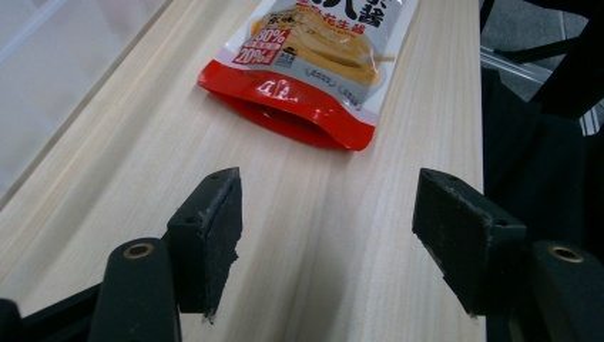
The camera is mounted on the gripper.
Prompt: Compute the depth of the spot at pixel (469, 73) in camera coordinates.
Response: 20.5 centimeters, roughly.

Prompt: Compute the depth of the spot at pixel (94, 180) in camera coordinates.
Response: 13.2 centimeters, roughly.

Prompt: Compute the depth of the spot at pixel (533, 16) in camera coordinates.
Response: 143.7 centimeters, roughly.

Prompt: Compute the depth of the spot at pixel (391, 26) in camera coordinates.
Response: 20.9 centimeters, roughly.

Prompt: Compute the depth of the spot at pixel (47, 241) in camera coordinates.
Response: 11.9 centimeters, roughly.

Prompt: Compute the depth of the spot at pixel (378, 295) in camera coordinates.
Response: 13.0 centimeters, roughly.

